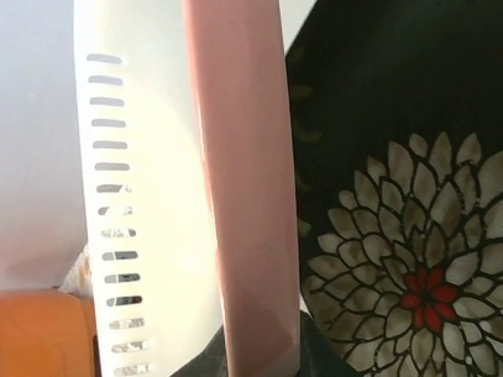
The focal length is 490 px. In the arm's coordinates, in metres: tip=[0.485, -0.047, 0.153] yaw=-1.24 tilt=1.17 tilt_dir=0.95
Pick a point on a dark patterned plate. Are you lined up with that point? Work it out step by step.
Dark patterned plate: pixel (481, 100)
Spot straight below the gripper: (445, 304)
Offset right in the picture: about 0.018 m
Offset up in the picture: about 0.080 m
Picture right, in the arm's axes = (cos(yaw), sin(yaw)) = (cos(-1.24), sin(-1.24)) = (0.325, -0.946)
Picture up, in the arm's axes = (-sin(yaw), cos(yaw)) = (0.946, 0.325)
Move = offset right * picture right + offset up * picture up = 0.018 * (0.325, -0.946) + 0.080 * (0.946, 0.325) = (0.082, 0.009) m
Target = tip + move = (0.485, -0.047) + (0.082, 0.009) = (0.567, -0.038) m
Length of the move = sqrt(0.082^2 + 0.009^2) = 0.082 m
Lined up (within 0.02 m)? 0.082 >= 0.02, so no
